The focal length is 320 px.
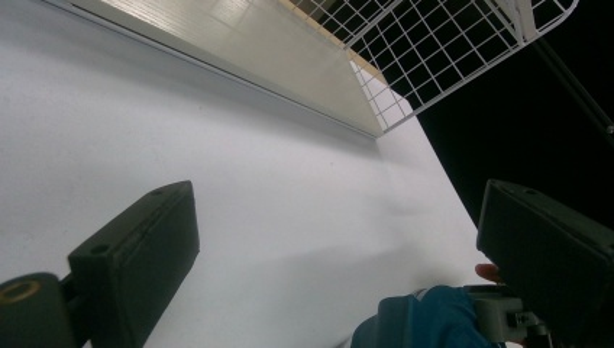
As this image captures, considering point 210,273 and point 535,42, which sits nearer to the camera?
point 210,273

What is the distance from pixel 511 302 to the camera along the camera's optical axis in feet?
0.642

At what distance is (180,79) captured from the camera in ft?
0.655

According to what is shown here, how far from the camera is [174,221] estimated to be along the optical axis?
0.078 meters

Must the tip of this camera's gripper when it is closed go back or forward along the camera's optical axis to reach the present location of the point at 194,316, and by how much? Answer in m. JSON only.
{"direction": "forward", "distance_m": 0.021}

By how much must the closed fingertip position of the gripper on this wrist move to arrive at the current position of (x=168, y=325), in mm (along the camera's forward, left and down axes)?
(12, 65, 53)

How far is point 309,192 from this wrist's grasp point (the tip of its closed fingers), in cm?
13.0

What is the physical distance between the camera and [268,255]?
181 mm

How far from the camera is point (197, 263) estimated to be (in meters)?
0.148

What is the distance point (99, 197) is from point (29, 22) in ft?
0.300

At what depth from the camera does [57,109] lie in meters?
0.134

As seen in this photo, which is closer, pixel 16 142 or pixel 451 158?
pixel 16 142

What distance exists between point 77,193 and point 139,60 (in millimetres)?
94

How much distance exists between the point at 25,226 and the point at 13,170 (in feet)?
0.073

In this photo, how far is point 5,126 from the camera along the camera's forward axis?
0.386 ft

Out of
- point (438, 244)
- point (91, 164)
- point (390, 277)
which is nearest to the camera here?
point (91, 164)

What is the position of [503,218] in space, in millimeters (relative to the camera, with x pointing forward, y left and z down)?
(72, -45, 10)

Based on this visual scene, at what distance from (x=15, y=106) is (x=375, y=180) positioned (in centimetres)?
29.8

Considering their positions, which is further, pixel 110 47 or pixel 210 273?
pixel 110 47

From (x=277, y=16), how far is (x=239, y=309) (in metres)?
0.297

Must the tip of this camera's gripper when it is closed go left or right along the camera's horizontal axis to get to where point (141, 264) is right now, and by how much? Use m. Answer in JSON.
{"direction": "left", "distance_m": 0.044}

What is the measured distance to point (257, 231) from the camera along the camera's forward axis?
0.606 feet

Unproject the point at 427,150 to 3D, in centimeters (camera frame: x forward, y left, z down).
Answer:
(59.6, -22.9, -4.6)

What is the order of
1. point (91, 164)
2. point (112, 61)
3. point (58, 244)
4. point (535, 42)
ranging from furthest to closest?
point (535, 42) → point (112, 61) → point (91, 164) → point (58, 244)

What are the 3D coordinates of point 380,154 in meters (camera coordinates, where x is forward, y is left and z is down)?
(0.398, -0.092, -0.025)

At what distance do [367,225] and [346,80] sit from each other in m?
0.204

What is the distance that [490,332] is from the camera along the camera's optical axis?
0.601 feet
